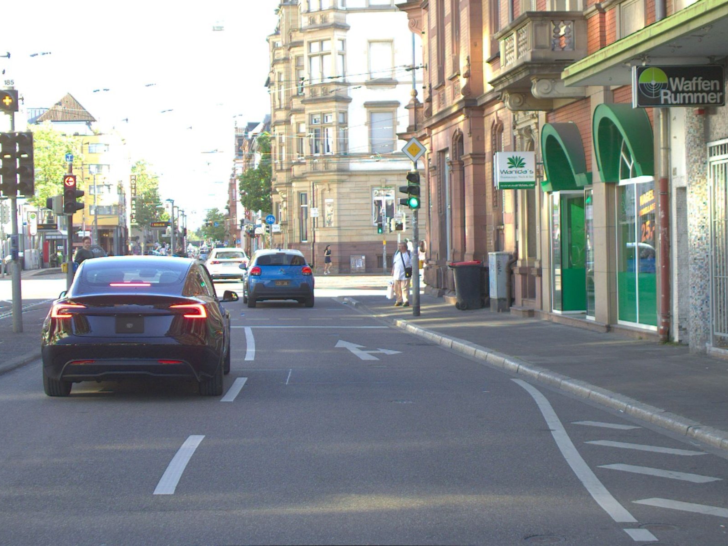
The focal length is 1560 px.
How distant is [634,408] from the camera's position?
14802mm

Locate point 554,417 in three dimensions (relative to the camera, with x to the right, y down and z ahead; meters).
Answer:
(1.74, 1.32, 14.29)

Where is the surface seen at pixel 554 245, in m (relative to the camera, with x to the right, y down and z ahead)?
(3.70, -0.54, 30.35)

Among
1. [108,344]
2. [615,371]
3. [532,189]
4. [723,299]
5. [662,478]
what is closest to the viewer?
[662,478]

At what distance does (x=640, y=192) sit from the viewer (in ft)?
82.1

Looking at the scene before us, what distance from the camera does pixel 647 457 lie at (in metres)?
11.5

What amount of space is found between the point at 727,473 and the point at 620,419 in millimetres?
3441

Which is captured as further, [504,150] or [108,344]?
[504,150]

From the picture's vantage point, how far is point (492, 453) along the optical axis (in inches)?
463

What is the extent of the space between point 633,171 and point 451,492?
15.6 meters

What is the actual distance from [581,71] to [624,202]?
12.5ft

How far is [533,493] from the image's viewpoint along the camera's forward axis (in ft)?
32.2

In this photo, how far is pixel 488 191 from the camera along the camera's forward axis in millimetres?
36447

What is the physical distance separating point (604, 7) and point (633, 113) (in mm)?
3538

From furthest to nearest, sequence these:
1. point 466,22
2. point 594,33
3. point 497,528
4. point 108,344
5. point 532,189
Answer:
point 466,22 > point 532,189 > point 594,33 > point 108,344 > point 497,528

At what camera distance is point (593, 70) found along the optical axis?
69.3 feet

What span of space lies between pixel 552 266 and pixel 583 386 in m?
13.6

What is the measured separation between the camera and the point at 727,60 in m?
19.1

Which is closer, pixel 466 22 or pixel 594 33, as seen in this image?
pixel 594 33

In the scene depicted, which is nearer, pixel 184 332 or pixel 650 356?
pixel 184 332

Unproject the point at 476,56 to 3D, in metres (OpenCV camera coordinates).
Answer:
(2.70, -5.16, 37.43)

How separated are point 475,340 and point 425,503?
49.8 feet

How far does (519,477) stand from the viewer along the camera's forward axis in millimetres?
10538
